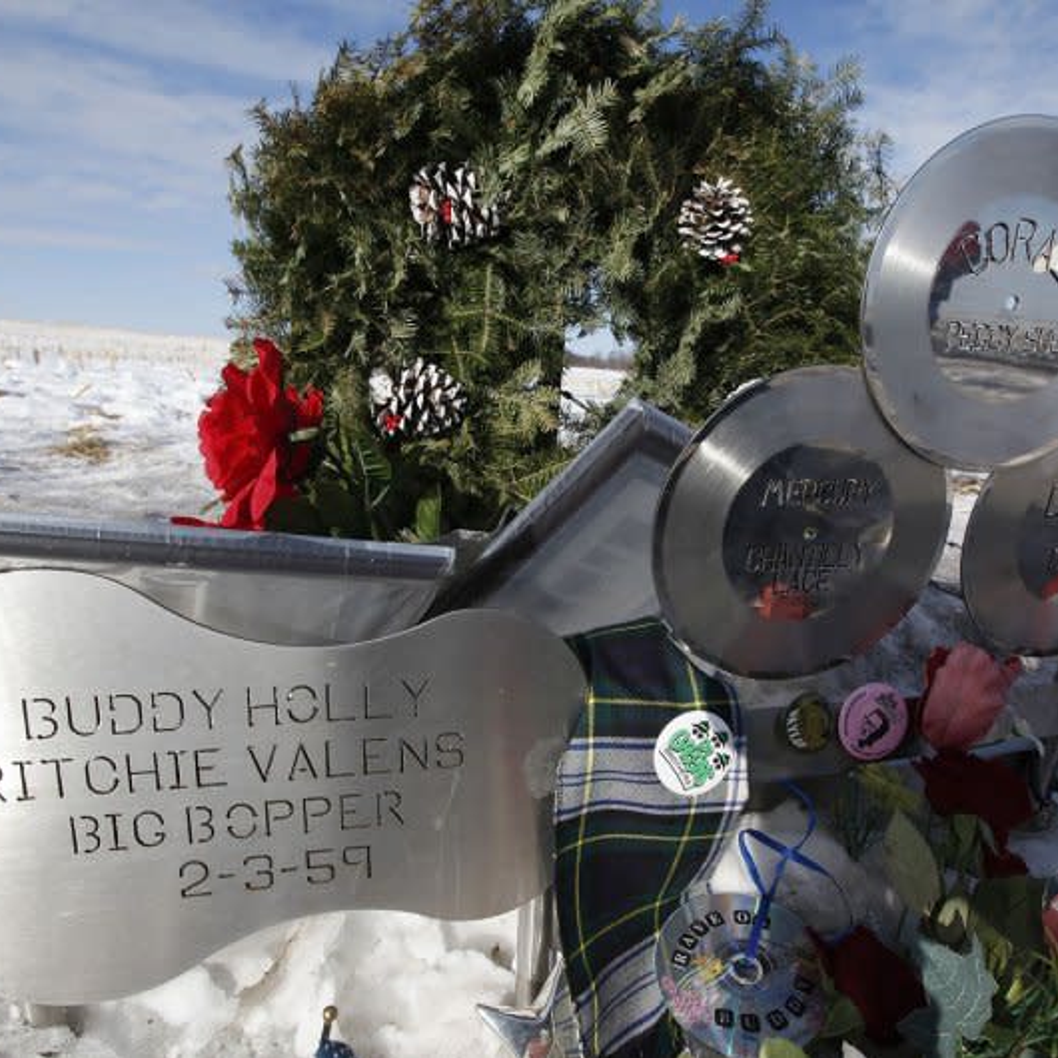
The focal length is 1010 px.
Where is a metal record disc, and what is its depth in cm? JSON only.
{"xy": [1007, 290], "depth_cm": 75.6}
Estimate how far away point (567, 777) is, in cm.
73.4
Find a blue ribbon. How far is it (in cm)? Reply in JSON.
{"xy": [783, 865], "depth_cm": 70.8}
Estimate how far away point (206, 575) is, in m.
0.664
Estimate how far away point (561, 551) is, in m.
0.806
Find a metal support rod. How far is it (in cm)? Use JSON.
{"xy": [531, 949], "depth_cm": 80.9}
